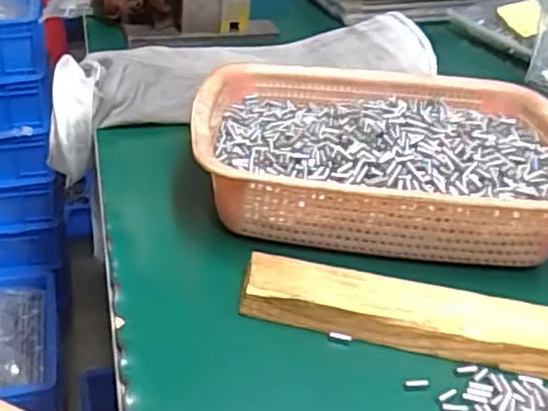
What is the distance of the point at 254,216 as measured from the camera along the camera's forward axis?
1.532 ft

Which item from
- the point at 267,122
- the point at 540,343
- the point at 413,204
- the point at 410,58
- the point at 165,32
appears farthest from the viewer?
the point at 165,32

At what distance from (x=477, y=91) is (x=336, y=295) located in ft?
0.909

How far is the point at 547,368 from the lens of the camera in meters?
0.412

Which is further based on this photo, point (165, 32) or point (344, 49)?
point (165, 32)

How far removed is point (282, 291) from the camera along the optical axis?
1.366 ft

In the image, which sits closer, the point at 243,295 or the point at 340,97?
the point at 243,295

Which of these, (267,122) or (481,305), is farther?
(267,122)

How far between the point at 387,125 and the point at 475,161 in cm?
6.7

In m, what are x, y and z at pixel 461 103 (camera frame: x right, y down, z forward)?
(0.160, -0.091, 0.607)

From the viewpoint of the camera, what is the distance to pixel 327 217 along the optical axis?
0.462m

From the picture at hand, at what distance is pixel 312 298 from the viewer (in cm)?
41.6

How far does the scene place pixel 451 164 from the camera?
50.3cm

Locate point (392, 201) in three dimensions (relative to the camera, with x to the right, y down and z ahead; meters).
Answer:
(0.075, -0.004, 0.447)

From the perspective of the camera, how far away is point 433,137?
0.515 metres

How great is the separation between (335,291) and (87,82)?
0.336 meters

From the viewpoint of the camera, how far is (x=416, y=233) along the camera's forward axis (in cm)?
46.8

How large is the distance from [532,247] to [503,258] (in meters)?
0.019

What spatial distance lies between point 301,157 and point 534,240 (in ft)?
0.536

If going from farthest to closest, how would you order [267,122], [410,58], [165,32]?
[165,32] > [410,58] > [267,122]

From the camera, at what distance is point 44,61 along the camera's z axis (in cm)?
97.0

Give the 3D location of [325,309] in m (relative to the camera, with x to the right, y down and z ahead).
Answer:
(0.030, 0.063, 0.416)

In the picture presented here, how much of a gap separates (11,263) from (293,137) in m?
0.822
